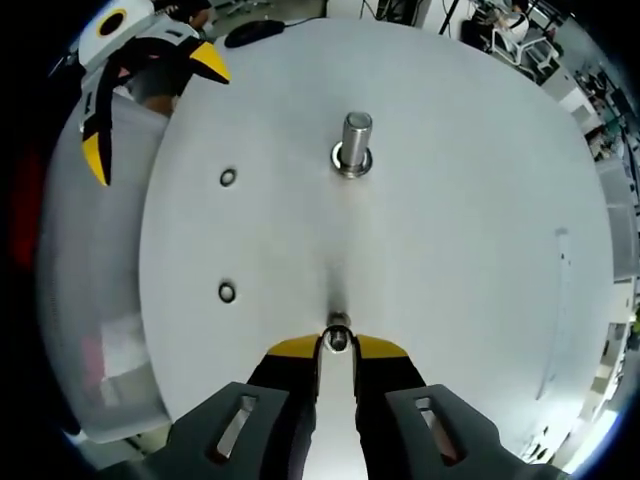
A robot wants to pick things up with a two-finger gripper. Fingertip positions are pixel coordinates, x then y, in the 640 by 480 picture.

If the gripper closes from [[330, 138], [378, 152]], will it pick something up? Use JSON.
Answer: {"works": true}

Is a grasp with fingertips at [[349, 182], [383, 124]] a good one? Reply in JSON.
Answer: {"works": true}

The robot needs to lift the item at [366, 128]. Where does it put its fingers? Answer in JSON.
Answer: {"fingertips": [[328, 141], [380, 151]]}

